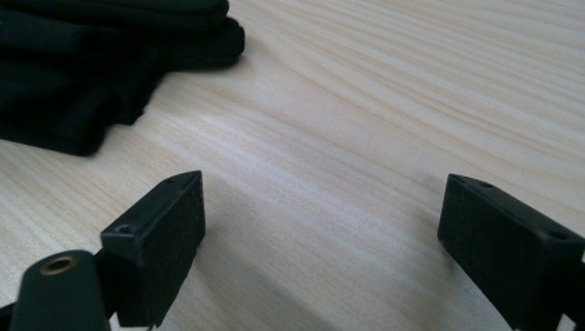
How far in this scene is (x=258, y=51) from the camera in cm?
14.8

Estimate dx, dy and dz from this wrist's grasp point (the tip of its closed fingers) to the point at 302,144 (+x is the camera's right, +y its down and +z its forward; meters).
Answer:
(-0.004, -0.015, 0.010)

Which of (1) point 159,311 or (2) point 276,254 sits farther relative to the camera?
(2) point 276,254

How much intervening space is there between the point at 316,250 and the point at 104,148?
94 millimetres

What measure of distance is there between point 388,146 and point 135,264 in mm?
98

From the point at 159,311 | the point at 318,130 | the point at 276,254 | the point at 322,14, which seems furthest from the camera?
the point at 322,14

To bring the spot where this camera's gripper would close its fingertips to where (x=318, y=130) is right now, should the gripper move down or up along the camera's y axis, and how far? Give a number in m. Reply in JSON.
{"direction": "up", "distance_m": 0.021}

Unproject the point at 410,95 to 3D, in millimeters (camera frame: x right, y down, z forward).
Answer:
(53, -31, 134)

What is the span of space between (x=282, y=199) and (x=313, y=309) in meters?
0.038

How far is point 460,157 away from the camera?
0.119 m

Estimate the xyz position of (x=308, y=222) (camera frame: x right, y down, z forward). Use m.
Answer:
(0.006, 0.021, 0.107)

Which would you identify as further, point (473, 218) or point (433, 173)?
point (433, 173)

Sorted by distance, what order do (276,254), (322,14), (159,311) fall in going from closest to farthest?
(159,311) < (276,254) < (322,14)

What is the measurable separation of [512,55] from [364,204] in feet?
0.368

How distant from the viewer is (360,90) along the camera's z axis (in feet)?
0.446

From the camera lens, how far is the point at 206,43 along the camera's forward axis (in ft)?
0.440

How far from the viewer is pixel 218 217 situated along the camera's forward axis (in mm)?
108

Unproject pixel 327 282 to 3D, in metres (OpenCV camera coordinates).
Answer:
(0.012, 0.038, 0.098)

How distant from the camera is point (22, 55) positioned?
0.392 feet

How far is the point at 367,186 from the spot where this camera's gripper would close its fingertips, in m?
0.020

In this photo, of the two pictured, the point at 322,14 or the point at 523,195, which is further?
the point at 322,14

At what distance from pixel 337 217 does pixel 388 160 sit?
0.032 metres

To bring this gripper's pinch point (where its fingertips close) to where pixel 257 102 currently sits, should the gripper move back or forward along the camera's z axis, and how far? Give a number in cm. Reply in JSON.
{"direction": "forward", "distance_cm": 2.0}

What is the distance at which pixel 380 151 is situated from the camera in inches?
4.76

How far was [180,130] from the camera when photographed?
125 mm

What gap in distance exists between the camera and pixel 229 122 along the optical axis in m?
0.128

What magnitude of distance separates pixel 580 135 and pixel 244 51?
151 millimetres
